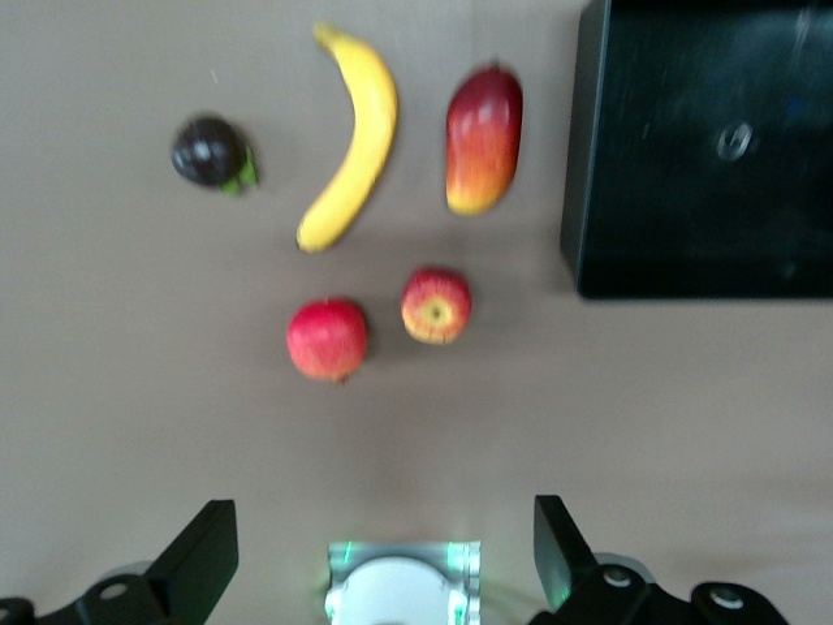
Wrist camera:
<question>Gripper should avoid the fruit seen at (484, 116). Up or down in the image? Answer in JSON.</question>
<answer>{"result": "down"}</answer>
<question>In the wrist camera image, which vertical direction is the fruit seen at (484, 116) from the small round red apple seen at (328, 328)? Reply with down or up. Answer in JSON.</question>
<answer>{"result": "up"}</answer>
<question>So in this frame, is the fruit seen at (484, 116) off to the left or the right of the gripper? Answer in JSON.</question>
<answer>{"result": "right"}</answer>
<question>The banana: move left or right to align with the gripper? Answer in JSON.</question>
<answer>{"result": "right"}</answer>
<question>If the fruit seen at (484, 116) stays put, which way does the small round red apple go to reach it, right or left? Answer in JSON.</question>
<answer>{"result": "right"}</answer>
